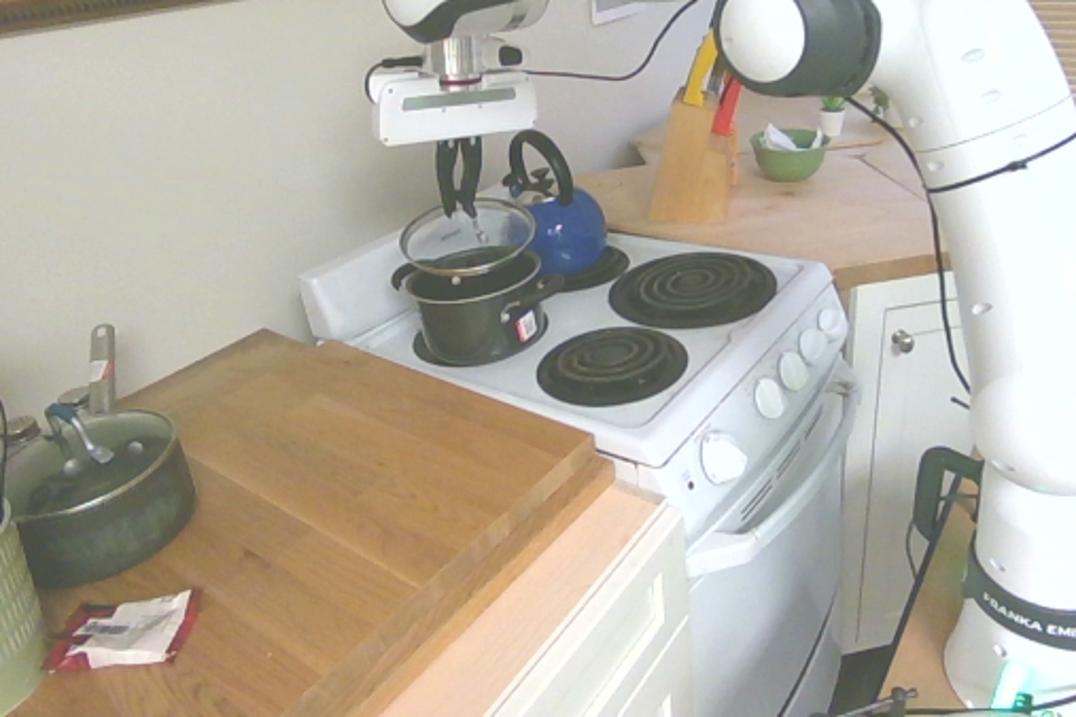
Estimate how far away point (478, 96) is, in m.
1.003
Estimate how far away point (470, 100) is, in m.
1.000
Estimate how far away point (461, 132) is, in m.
1.005
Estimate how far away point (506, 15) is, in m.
0.869
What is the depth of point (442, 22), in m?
0.808
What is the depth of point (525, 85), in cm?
102.0
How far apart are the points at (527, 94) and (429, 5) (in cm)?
24.1
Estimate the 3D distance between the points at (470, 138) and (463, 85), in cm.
7.2
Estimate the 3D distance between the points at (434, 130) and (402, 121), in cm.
3.9
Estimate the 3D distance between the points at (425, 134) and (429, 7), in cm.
20.9
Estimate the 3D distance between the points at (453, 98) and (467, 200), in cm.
12.8
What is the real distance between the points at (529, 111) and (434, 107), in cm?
12.1
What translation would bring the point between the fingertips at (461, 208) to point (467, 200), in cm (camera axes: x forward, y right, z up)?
-1.1, 1.0, 1.0
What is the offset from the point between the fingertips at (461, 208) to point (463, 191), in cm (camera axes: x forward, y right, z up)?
-1.1, 0.5, 2.0
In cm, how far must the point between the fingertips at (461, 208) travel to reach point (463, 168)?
5.5
